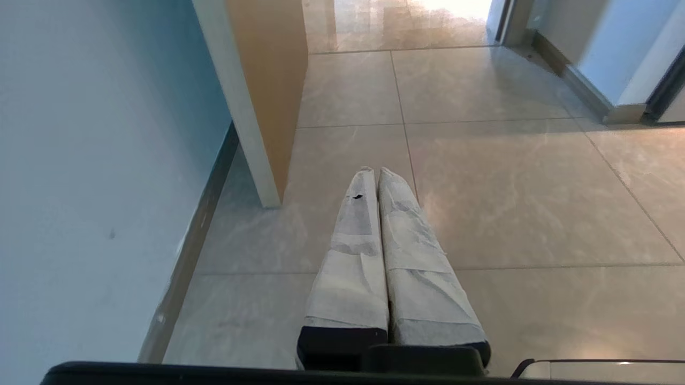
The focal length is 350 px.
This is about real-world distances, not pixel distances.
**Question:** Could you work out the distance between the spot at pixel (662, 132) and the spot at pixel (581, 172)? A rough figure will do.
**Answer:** 40 centimetres

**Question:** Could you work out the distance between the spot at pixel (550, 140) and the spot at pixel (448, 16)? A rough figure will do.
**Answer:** 115 centimetres

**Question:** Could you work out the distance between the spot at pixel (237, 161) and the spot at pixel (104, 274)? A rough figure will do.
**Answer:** 63 centimetres

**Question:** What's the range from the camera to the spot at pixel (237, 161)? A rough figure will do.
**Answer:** 118 centimetres

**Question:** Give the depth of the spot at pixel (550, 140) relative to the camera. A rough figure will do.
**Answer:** 117 centimetres

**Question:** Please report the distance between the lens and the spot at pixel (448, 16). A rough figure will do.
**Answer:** 196 centimetres

